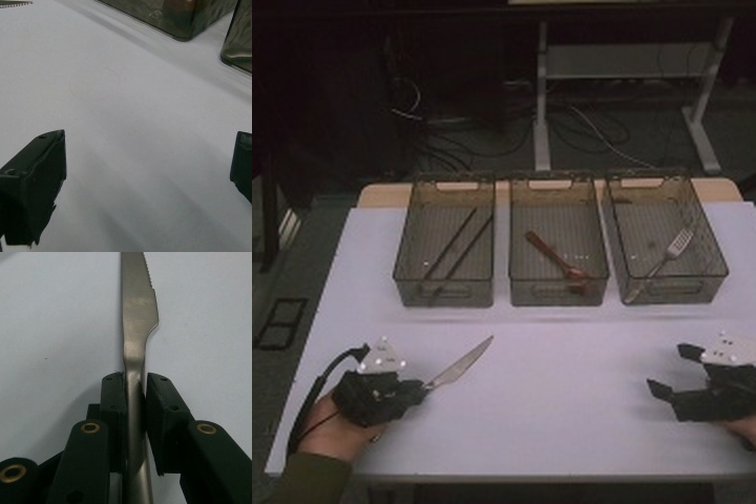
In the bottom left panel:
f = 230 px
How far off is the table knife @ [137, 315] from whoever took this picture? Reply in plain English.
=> The range from the camera to the table knife @ [137, 315] is 4.6 inches.
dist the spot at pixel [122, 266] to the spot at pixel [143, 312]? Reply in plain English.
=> Measured point to point, the spot at pixel [122, 266] and the spot at pixel [143, 312] are 1.8 inches apart.
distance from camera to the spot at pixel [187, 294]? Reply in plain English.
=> Measured from the camera, the spot at pixel [187, 294] is 5.7 inches away.
